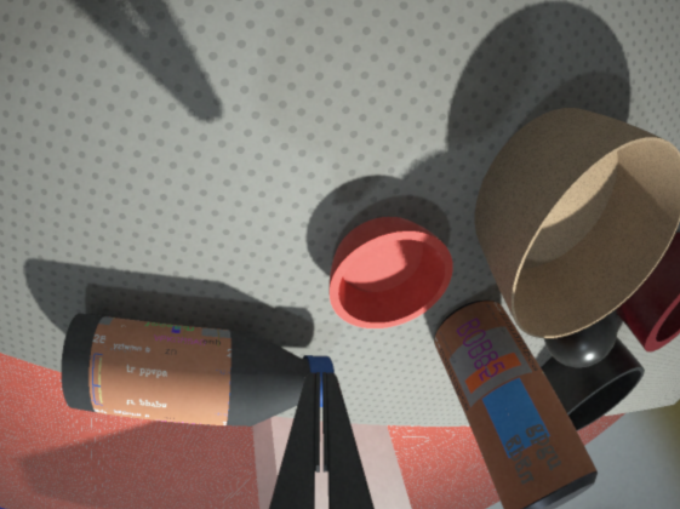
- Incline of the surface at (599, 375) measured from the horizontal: 87°
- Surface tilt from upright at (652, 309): 0°
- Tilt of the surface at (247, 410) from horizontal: 18°
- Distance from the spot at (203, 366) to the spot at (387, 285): 105 millimetres
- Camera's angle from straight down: 40°
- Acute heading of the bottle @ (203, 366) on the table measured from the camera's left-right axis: 17°
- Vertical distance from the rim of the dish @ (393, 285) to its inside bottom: 18 millimetres
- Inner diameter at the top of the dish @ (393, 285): 53 millimetres
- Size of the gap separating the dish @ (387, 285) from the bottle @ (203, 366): 29 millimetres
